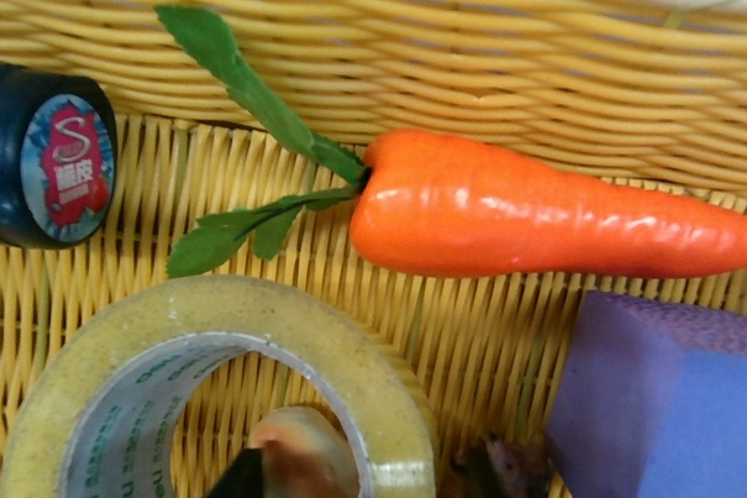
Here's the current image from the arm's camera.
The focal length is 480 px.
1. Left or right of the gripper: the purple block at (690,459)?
Hmm, right.
